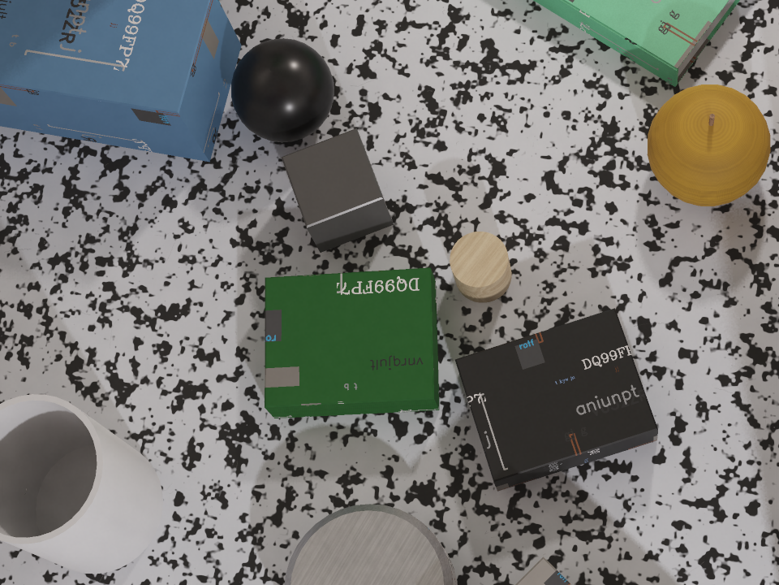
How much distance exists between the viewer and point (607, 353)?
33.18 inches

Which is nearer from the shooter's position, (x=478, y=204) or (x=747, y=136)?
(x=747, y=136)

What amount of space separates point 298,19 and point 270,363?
21.3cm

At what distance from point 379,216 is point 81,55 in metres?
0.181

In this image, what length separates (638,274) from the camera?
0.882 metres

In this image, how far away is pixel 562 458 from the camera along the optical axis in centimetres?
83.0

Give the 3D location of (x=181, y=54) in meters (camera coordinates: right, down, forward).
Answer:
(-0.111, -0.126, 0.878)

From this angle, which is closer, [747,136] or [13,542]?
[13,542]

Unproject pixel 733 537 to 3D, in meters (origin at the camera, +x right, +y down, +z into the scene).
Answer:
(0.174, 0.124, 0.835)

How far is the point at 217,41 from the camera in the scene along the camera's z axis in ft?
2.986

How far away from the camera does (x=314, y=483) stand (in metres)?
0.872

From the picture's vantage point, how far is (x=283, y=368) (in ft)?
2.837

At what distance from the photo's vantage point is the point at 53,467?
890 mm

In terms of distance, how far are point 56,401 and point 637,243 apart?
318 millimetres

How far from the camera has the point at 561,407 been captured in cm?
83.8

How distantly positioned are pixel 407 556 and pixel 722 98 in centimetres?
28.2

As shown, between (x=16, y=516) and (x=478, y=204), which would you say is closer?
(x=16, y=516)

